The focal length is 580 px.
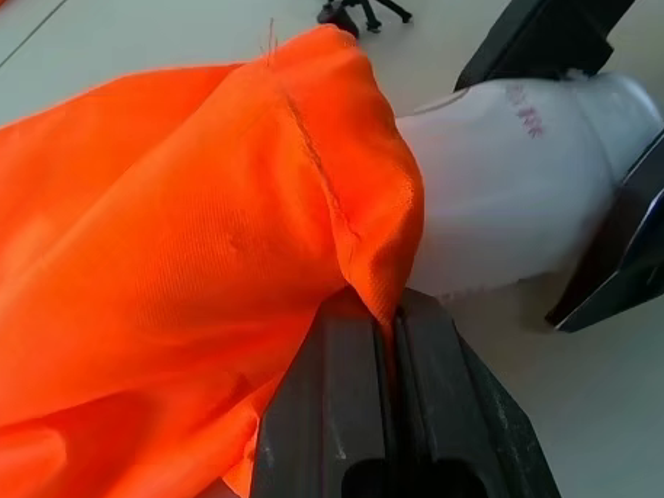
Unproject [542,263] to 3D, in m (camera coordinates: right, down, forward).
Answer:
(0.045, 0.003, 0.122)

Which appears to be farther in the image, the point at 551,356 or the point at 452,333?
the point at 551,356

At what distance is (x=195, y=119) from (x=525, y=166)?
65mm

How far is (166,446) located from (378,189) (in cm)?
7.7

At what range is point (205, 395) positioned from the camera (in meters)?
0.118

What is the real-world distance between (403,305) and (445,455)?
2.5 centimetres

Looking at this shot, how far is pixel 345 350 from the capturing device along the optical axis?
7.3cm

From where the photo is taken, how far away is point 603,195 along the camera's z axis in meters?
0.111

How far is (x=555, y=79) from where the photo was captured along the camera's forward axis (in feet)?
0.440

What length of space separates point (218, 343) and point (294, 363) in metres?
0.036

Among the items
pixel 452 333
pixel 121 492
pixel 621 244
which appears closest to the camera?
pixel 452 333

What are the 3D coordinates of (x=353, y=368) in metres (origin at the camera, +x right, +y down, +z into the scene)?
(0.003, 0.015, 0.071)

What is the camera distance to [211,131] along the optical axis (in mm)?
96

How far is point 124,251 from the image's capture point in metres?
0.093

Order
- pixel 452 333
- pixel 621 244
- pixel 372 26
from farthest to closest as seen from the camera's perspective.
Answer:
pixel 372 26 → pixel 621 244 → pixel 452 333

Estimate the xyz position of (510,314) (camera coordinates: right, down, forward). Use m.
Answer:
(0.040, 0.015, 0.130)

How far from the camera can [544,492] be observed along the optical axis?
0.060m

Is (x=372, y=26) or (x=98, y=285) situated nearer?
(x=98, y=285)

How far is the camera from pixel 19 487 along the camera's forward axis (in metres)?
0.127

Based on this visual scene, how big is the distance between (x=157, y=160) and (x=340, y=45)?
0.047 m

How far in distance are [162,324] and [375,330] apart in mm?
39

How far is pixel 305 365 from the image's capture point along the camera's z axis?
72mm
